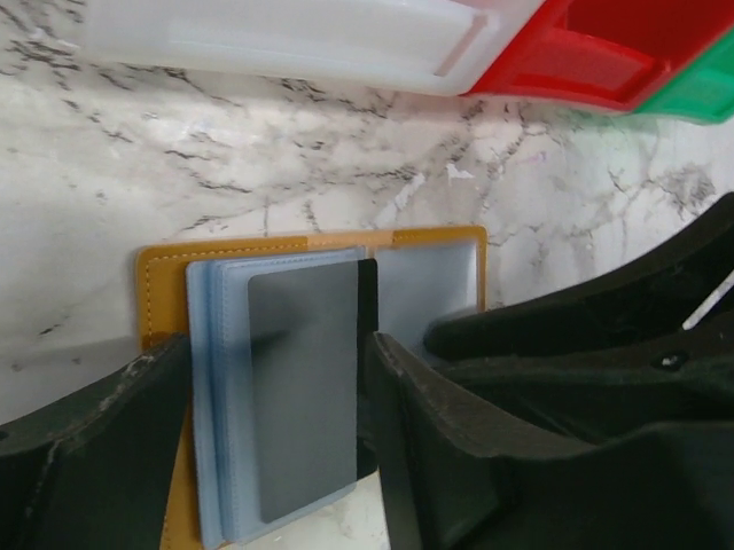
Question: Once the photo is flipped top to bottom, which side of the frame holds the red bin near column 598, row 52, right or left?
Answer: right

Question: Which vertical edge of the frame is the closest one to the red bin near column 598, row 52, right or left?
Answer: right

